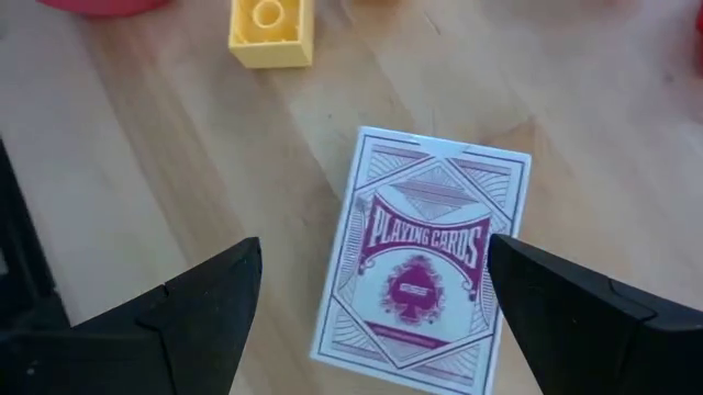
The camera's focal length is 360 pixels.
the purple-and-white playing card box at 423,258 offset from fingertips: right: 0.017 metres / down: 0.012 metres / forward: 0.019 metres
